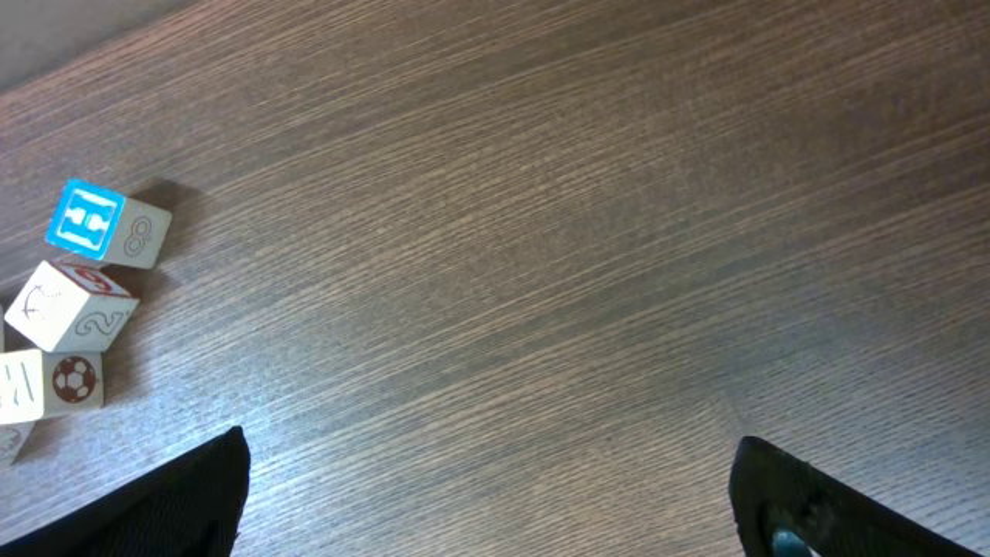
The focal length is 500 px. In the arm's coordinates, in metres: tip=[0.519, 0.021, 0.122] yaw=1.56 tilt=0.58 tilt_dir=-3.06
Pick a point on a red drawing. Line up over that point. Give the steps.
Red drawing: pixel (73, 379)
Where the gripper would land: (508, 398)
Error right in the picture ≈ -0.194 m
Error up in the picture ≈ 0.006 m
Picture right, in the arm's axes = (cos(yaw), sin(yaw)) = (cos(1.56), sin(1.56)) = (0.011, 1.000)
Picture up, in the arm's axes = (-sin(yaw), cos(yaw)) = (-1.000, 0.011)
Move = error right · picture right + error up · picture up = -0.194 · (0.011, 1.000) + 0.006 · (-1.000, 0.011) = (-0.008, -0.194) m
Goal = tip + move = (0.519, 0.021) + (-0.008, -0.194) = (0.511, -0.173) m
Length of the move = √((-0.008)² + (-0.194)²) = 0.194 m
Lined up to begin with (within 0.02 m)? 0.194 ≥ 0.02, so no
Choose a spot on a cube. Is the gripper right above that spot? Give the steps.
Cube: pixel (109, 226)
Where the gripper would land: (508, 398)
Error right in the picture ≈ -0.172 m
Error up in the picture ≈ 0.072 m
Picture right, in the arm's axes = (cos(yaw), sin(yaw)) = (cos(1.56), sin(1.56)) = (0.011, 1.000)
Picture up, in the arm's axes = (-sin(yaw), cos(yaw)) = (-1.000, 0.011)
Move = error right · picture right + error up · picture up = -0.172 · (0.011, 1.000) + 0.072 · (-1.000, 0.011) = (-0.074, -0.171) m
Goal = tip + move = (0.519, 0.021) + (-0.074, -0.171) = (0.445, -0.150) m
Length of the move = √((-0.074)² + (-0.171)²) = 0.186 m
Lined up (within 0.02 m)? 0.186 ≥ 0.02, so no
